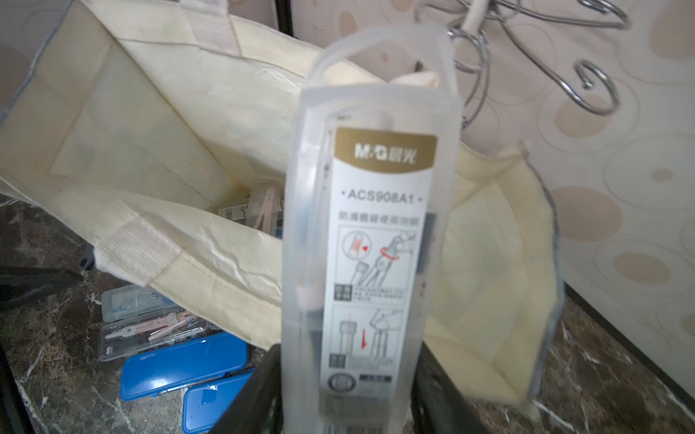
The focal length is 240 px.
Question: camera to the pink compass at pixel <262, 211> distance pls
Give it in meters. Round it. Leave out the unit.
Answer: 0.39

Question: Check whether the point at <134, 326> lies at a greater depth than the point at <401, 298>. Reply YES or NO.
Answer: YES

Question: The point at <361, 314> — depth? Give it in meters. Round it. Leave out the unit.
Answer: 0.07

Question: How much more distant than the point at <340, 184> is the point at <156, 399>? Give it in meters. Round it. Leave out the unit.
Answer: 0.27

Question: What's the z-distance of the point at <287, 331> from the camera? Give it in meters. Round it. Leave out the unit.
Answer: 0.07

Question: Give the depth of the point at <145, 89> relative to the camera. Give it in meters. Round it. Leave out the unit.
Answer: 0.23

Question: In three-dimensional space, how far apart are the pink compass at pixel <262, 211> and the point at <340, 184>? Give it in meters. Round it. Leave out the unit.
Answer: 0.36

